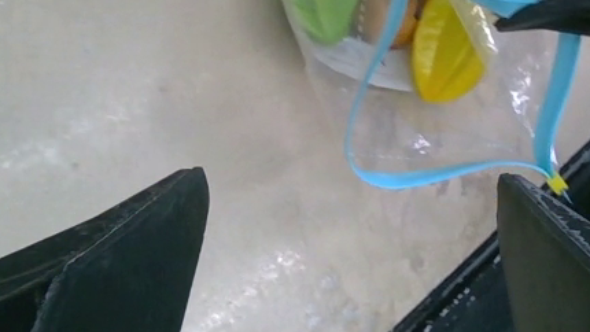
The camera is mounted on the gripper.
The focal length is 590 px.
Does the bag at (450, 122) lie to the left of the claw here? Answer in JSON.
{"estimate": false}
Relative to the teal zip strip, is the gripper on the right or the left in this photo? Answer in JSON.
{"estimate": "left"}
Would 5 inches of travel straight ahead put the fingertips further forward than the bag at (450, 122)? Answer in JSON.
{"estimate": false}
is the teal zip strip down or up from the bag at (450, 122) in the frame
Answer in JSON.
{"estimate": "up"}
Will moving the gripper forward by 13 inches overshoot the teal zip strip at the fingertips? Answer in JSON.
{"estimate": true}
